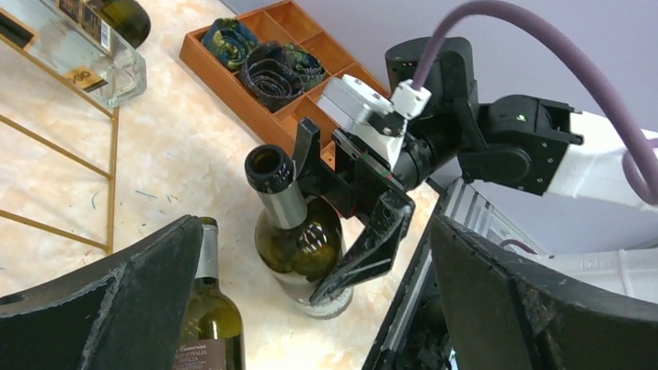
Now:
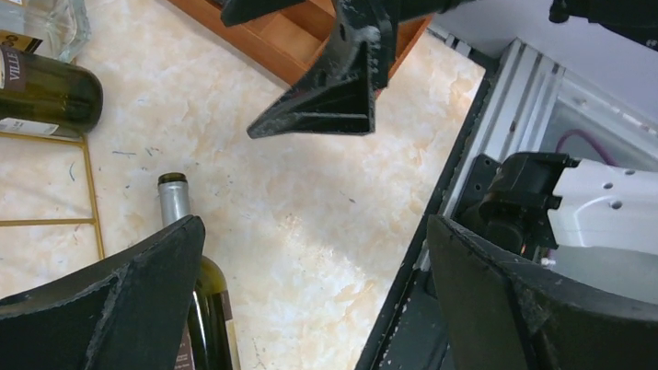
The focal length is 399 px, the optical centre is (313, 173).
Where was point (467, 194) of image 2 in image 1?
[426, 290]
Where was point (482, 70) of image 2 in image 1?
[437, 194]
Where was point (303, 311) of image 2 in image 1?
out of view
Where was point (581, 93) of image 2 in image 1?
[505, 227]
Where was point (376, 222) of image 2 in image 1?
[355, 300]
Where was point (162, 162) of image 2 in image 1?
[179, 210]
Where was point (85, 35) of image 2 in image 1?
[139, 90]
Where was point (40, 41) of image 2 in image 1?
[104, 83]
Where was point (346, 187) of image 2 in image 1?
hidden
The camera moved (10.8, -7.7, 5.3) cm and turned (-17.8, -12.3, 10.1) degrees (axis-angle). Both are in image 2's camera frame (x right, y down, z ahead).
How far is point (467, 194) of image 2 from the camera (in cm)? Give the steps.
In image 1: (426, 290)
Lens distortion: small
Corrected for the turn = (426, 290) rotated by (17.8, 12.3, -10.1) degrees = (530, 137)
Disparity in x = 530 - 467 = 63 px
Pixels from centre = 530 - 313 = 217 px
Depth = (focal length · move right - pixels from centre · move ahead) / disparity = (399 · 10.8 - 217 · 5.3) / 63 = (4309.2 - 1150.1) / 63 = 3159.1 / 63 = 50.1 cm
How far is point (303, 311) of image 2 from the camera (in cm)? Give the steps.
In image 1: out of view, so can't triangulate
Depth by eye ≈ 42.2 cm
